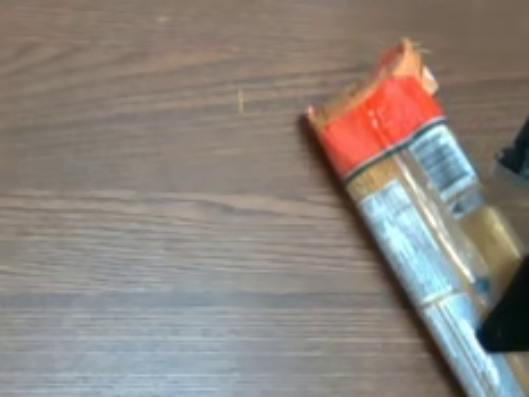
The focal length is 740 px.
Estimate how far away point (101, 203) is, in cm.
49.3
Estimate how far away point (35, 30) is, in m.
0.54
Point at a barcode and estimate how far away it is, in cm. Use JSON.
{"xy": [439, 153], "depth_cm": 49.2}
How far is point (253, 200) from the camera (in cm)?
51.5
